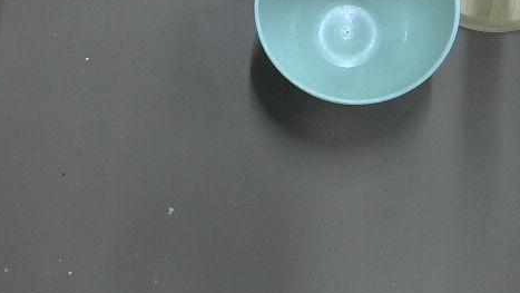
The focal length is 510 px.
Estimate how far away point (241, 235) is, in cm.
38.0
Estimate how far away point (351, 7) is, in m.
0.39
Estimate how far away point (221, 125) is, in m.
0.39
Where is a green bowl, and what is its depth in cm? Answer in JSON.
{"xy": [356, 6], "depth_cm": 39.0}
